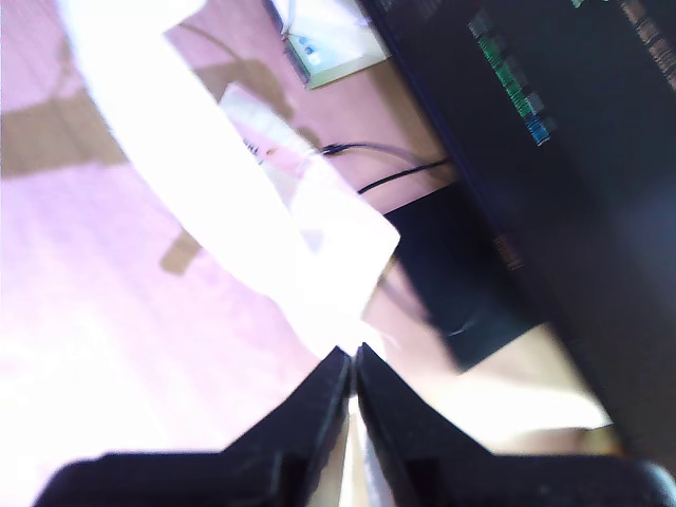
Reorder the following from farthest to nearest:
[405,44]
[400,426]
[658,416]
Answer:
[405,44], [658,416], [400,426]

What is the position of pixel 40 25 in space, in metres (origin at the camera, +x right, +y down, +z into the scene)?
(-0.286, -0.216, 0.447)

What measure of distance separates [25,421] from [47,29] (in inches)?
13.84

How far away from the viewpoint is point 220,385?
0.411m

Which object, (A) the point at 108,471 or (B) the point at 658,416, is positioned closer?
(A) the point at 108,471

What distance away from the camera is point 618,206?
1.032 feet

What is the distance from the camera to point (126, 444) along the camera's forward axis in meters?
0.378

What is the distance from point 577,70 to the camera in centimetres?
30.4

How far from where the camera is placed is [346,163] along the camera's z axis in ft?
1.684

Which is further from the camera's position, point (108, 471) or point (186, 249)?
point (186, 249)

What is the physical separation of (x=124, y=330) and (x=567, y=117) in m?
0.375

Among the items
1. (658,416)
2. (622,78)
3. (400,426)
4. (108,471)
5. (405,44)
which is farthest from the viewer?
(405,44)

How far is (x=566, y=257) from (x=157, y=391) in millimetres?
341

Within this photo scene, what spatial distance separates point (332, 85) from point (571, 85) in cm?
28.9

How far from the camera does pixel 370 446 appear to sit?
10.1cm

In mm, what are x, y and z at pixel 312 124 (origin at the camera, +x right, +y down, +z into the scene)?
(-36, -142, 513)

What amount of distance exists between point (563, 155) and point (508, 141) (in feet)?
0.150

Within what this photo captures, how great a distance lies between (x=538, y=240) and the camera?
1.241 feet

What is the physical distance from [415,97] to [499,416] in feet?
1.059

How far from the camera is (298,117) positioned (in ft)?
1.671

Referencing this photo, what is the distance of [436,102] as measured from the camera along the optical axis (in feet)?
1.346

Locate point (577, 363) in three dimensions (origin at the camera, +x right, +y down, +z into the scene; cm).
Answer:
(19.1, 8.9, 39.6)

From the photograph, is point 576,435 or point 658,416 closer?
point 658,416
